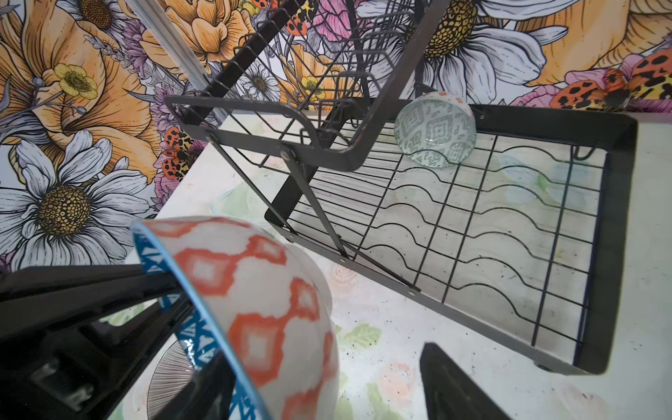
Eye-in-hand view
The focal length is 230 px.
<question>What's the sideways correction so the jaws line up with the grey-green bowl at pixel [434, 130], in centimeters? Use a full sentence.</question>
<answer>The left-right offset of the grey-green bowl at pixel [434, 130] with respect to the end effector is 18.2 centimeters to the right.</answer>
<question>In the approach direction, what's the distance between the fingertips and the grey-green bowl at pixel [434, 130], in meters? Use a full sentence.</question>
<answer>Ignoring sideways offset, the grey-green bowl at pixel [434, 130] is ahead of the fingertips along the approach axis by 0.353 meters.</answer>
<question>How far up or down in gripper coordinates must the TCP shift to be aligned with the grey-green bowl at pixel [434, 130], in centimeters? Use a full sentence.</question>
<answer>In the end effector's frame, the vertical correction needed to align with the grey-green bowl at pixel [434, 130] is 4.0 centimeters up.</answer>
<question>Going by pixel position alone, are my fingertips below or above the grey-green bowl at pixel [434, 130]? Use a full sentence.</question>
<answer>The fingertips appear below the grey-green bowl at pixel [434, 130] in the picture.</answer>
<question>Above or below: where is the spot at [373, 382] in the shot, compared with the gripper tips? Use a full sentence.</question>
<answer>The spot at [373, 382] appears below the gripper tips in the shot.</answer>
